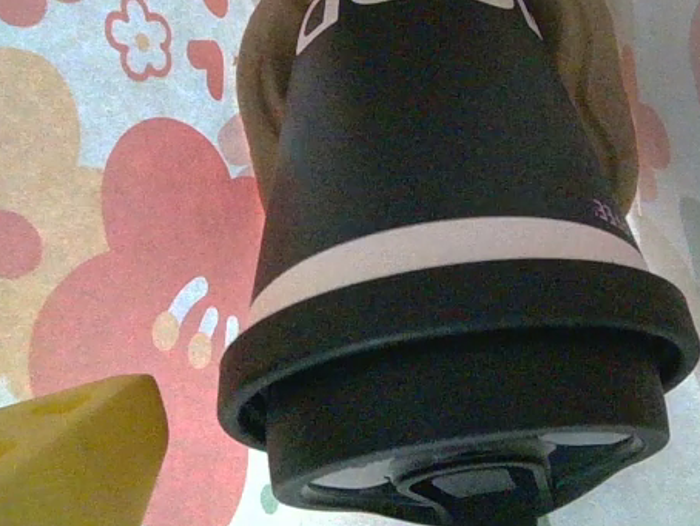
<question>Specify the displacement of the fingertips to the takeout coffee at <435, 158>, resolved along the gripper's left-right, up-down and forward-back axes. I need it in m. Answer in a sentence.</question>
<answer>It's 0.002m to the left, 0.037m up and 0.009m forward.</answer>
